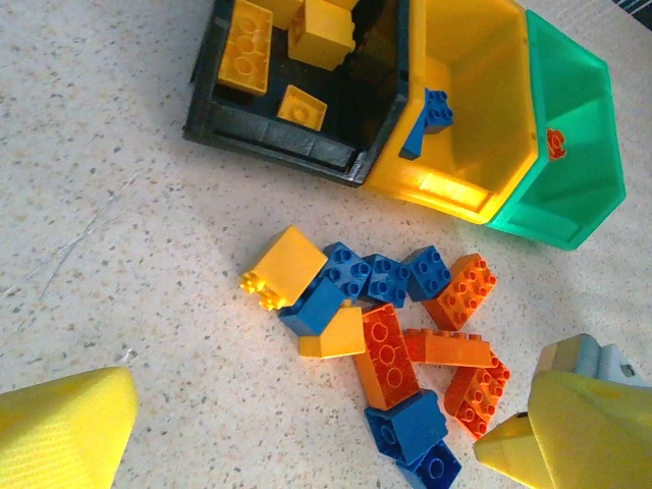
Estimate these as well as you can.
The front-to-back separation from point 243,277 back to the yellow bin near 458,188 is 5.1 cm.
Of the green bin near 576,204 and the black bin near 275,138, the one with the larger depth is the green bin.
From the green bin near 576,204 to the black bin near 275,138 it is 30.2 cm.
The z-distance from the camera to the loose legos near 387,316 is 27.3 cm.
Point 211,111 lies at roughly 21.8 cm from the camera.
